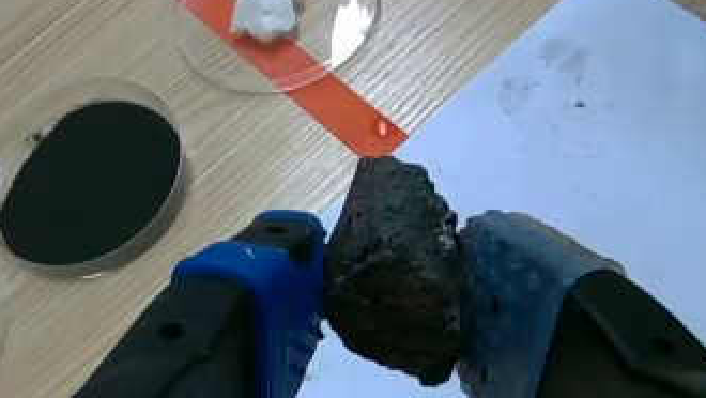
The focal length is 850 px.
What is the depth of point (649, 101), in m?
0.32
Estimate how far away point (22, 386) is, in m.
0.32
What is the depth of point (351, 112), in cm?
34.4
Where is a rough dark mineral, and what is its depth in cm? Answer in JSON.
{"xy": [390, 249], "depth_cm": 13.1}
